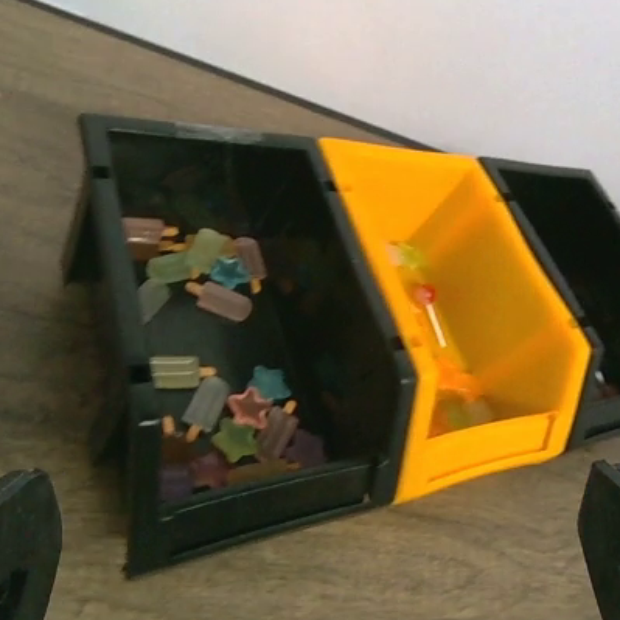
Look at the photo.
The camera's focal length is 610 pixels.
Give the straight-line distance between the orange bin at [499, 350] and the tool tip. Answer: Around 0.289 meters to the orange bin at [499, 350].
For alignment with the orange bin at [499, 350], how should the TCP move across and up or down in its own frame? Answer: Move 0.108 meters right and 0.118 meters down.
